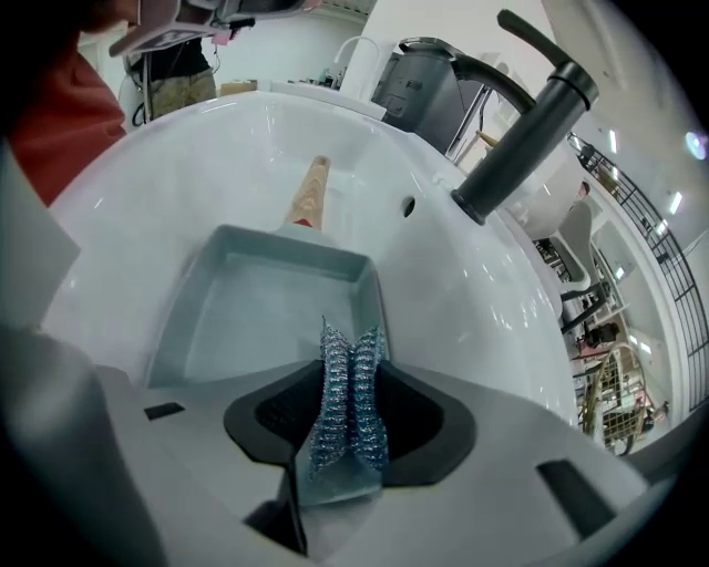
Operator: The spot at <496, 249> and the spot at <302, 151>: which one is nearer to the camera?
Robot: The spot at <496, 249> is the nearer one.
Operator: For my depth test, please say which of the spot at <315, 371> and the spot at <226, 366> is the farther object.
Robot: The spot at <226, 366> is more distant.
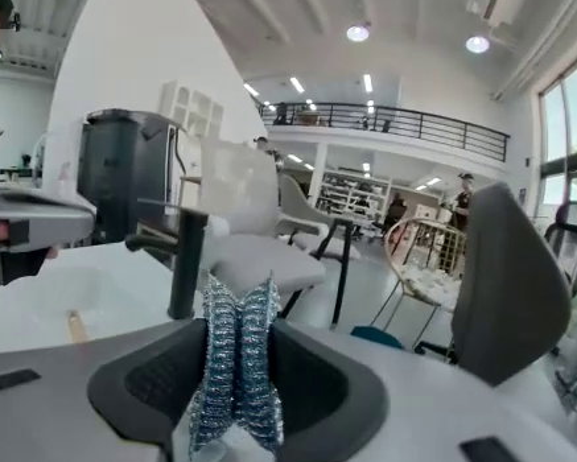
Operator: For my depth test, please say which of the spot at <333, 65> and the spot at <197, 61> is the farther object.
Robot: The spot at <333, 65> is more distant.
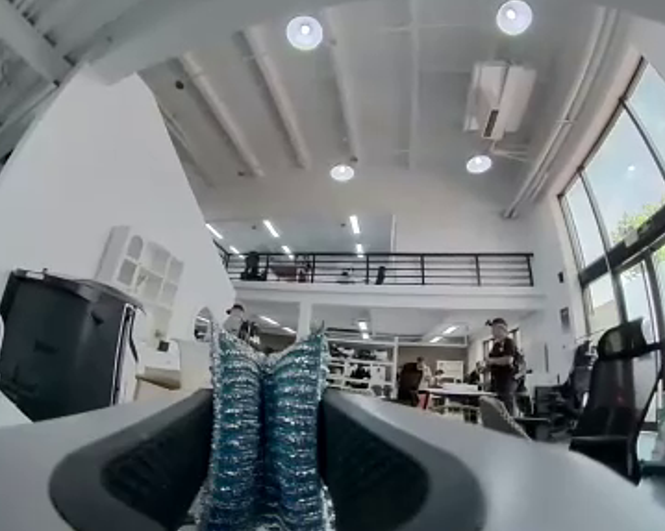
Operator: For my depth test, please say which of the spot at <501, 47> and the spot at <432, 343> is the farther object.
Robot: The spot at <432, 343> is more distant.
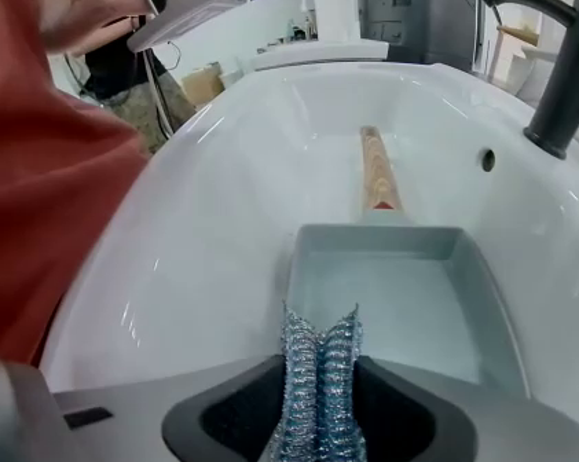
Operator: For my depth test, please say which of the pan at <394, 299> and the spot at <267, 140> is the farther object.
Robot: The spot at <267, 140> is more distant.
